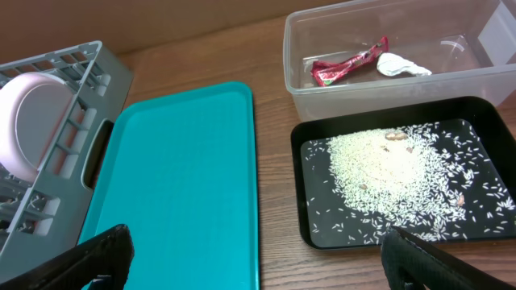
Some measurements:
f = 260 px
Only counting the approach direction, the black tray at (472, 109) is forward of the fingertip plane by 280 mm.
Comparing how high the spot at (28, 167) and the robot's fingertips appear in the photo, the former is higher.
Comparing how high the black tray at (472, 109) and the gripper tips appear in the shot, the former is higher.
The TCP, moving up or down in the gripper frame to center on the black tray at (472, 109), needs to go 35 mm down.
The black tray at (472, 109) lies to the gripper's right.
